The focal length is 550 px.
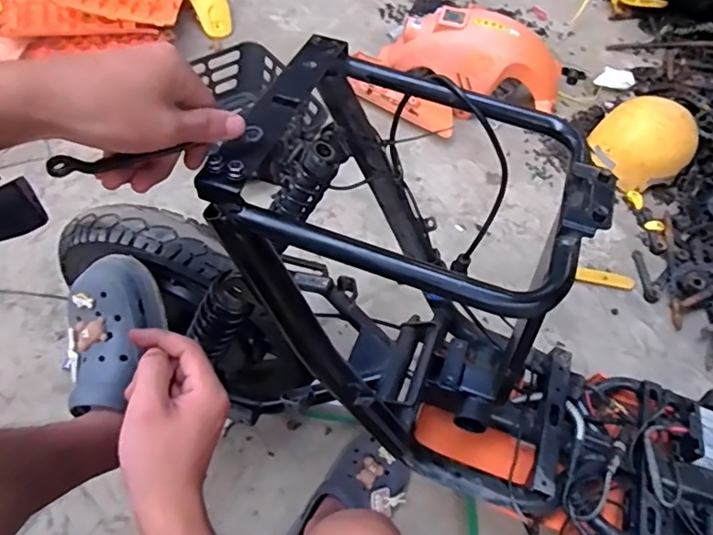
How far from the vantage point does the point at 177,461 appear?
366mm

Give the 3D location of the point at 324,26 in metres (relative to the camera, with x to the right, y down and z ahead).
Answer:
(-0.087, -0.660, 1.486)

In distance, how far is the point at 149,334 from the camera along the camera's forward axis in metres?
0.41

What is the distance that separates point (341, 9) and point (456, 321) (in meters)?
1.15

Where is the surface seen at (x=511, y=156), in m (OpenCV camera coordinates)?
(0.366, -0.261, 1.274)

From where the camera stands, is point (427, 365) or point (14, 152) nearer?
point (427, 365)

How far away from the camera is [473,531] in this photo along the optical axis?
2.744 feet

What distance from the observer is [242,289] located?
0.47 meters

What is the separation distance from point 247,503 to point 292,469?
3.24 inches

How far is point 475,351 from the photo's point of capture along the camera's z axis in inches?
26.67

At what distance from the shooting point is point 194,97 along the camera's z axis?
36.1cm

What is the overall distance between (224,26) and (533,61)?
808mm

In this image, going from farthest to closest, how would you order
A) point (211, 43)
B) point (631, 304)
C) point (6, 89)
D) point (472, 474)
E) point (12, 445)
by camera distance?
1. point (211, 43)
2. point (631, 304)
3. point (472, 474)
4. point (12, 445)
5. point (6, 89)

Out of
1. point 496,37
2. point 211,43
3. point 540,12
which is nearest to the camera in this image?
point 496,37

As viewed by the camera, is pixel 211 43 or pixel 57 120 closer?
pixel 57 120

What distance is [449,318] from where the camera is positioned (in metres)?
0.72

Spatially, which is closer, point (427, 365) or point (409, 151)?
point (427, 365)

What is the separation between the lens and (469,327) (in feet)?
2.35

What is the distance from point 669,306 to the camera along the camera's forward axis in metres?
1.09

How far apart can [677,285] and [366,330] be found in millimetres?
742

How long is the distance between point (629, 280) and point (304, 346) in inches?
33.60

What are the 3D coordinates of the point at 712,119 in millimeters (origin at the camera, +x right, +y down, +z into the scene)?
(845, -350, 1271)

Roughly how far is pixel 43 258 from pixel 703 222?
1.36m
